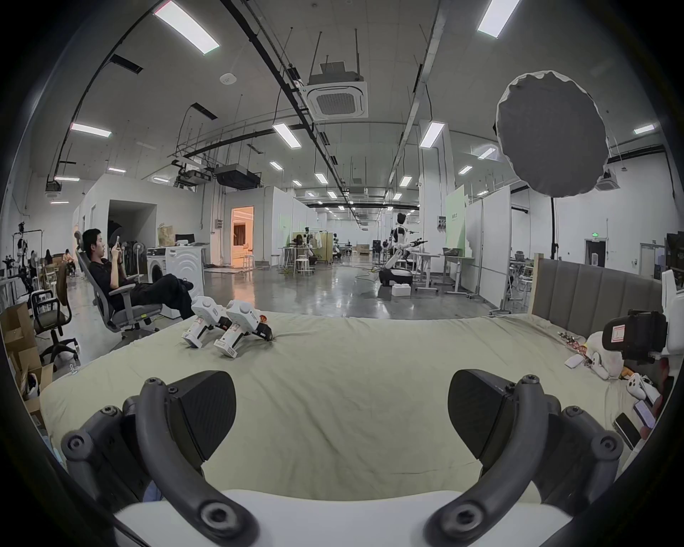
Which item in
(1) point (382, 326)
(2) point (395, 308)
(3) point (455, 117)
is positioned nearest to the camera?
(1) point (382, 326)

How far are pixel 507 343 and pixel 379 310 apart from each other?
83.77 inches

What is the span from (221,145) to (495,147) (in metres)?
8.69

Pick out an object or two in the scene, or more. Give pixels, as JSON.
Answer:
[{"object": "person", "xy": [111, 271]}]

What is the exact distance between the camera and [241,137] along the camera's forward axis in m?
3.93

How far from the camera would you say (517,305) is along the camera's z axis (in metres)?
2.62

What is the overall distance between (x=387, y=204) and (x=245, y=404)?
7.45 metres

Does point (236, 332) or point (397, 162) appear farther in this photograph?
point (397, 162)

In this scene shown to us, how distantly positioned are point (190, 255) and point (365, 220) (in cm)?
611.7

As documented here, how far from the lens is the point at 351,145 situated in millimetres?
6193

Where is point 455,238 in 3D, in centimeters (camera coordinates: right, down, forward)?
(224.2, -70.2, 357.3)

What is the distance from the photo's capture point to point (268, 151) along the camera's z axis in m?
6.15

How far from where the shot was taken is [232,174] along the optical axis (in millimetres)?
5424

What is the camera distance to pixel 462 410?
0.07 metres

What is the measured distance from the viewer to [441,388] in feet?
1.45

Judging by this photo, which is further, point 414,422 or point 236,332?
point 236,332

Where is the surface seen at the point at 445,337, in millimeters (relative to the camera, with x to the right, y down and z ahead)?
(431, 266, 746)

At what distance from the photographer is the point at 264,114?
4.07 metres
